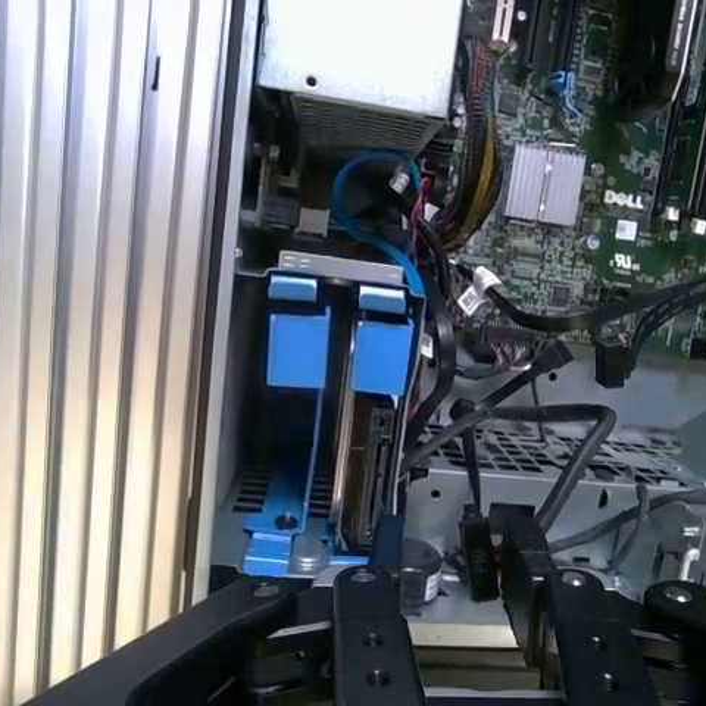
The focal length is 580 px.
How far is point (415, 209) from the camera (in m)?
0.255
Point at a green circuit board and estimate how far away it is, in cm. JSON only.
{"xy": [556, 268], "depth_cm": 35.7}
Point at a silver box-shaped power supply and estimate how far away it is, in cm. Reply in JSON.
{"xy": [369, 88], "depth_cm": 18.8}
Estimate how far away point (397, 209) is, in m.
0.271
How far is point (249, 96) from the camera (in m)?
0.180
